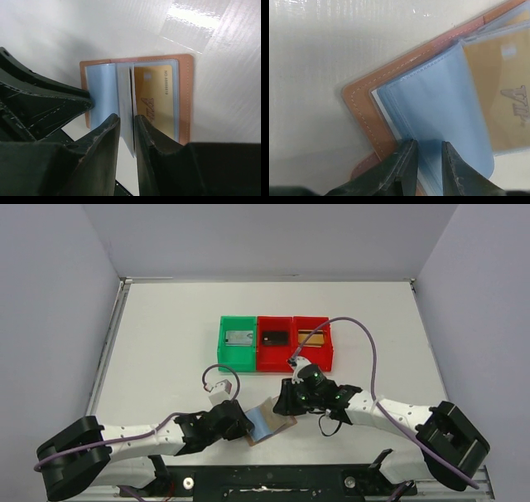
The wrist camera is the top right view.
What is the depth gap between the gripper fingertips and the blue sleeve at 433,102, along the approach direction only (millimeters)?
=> Around 18 millimeters
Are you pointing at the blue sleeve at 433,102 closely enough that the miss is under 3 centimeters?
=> Yes
